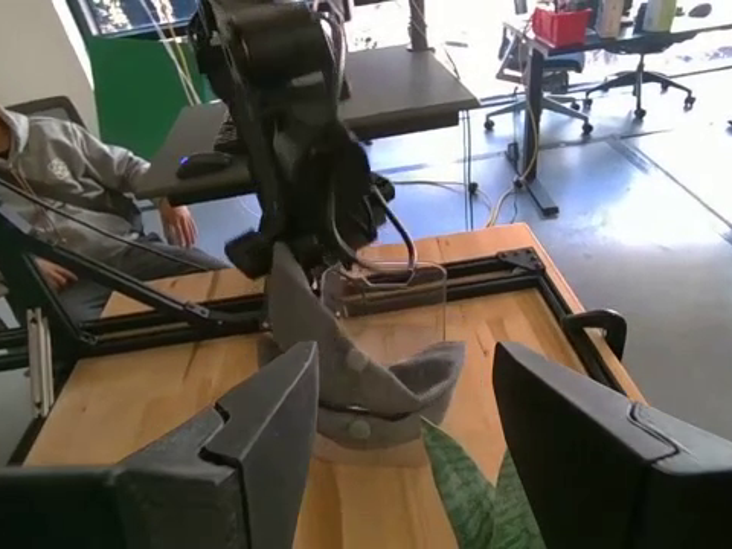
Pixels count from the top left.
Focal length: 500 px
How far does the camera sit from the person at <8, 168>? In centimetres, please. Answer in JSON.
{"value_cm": 150.7}
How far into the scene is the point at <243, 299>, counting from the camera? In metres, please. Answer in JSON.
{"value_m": 0.834}
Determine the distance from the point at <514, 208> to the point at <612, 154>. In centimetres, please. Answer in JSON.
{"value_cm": 88.2}
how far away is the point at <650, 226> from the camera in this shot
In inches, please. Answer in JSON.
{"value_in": 94.0}
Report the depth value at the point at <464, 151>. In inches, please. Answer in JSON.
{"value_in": 131.1}
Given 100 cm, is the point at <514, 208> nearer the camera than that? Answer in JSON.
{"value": false}
